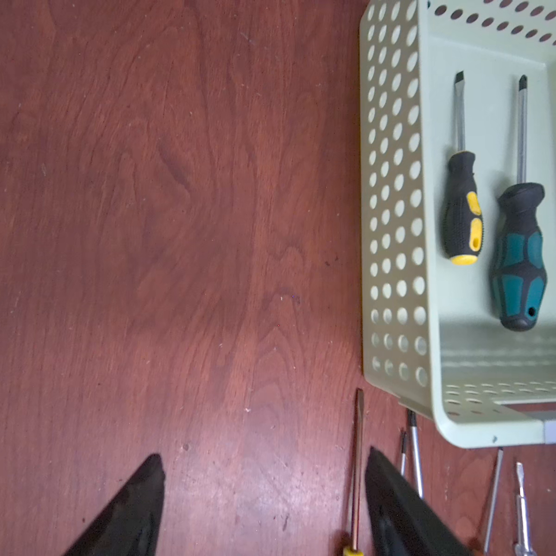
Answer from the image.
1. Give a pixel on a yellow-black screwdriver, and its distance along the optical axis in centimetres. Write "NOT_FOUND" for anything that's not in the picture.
(463, 207), 23.2 centimetres
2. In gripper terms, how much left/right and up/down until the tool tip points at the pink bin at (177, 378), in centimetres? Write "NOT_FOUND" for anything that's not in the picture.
NOT_FOUND
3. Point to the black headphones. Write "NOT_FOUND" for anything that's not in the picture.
NOT_FOUND
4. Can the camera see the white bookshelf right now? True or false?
False
